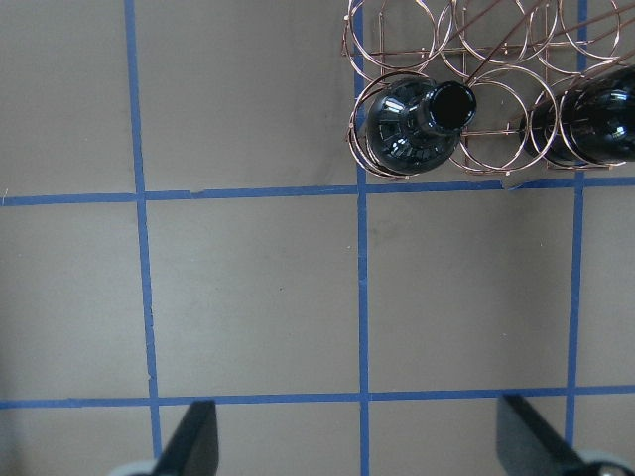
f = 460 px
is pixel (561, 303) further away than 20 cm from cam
yes
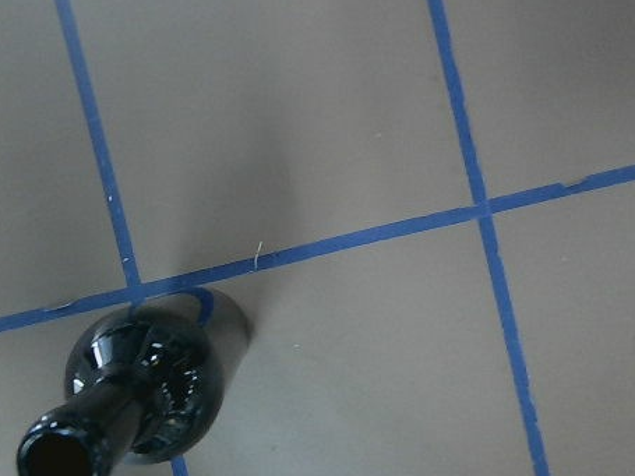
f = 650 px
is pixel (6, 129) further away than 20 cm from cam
yes
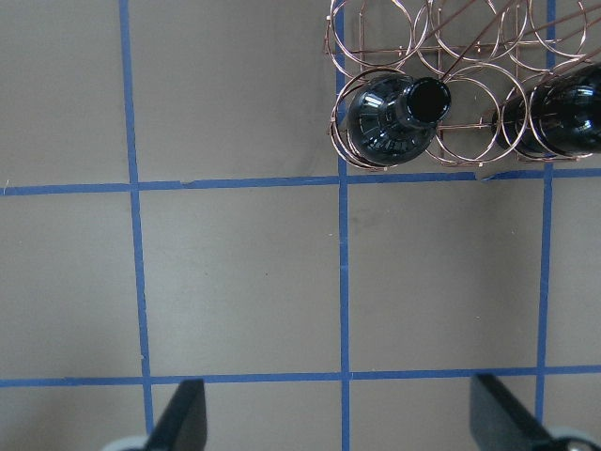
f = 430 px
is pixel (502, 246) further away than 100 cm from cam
no
